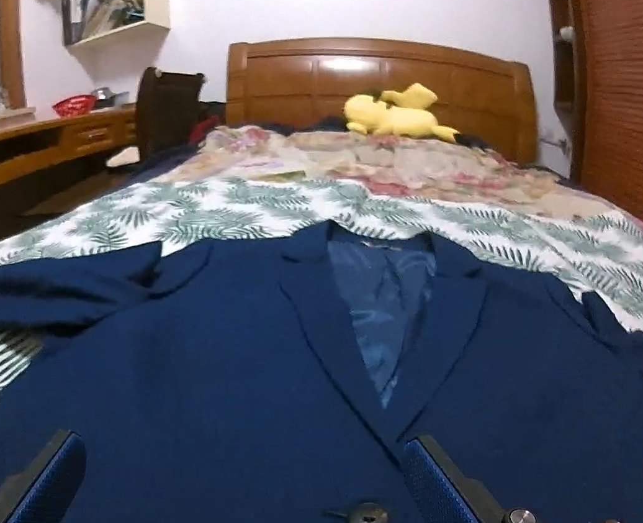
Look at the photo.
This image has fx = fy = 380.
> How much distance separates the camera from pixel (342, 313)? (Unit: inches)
About 12.2 in.
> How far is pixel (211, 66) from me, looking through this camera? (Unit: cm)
Looks like 175.4 cm.
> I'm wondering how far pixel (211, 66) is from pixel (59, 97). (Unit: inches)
Roughly 32.4 in in a straight line.
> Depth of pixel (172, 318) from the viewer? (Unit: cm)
27.3 cm.
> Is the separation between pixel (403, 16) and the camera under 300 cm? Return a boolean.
True
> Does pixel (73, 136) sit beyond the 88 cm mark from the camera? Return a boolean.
True
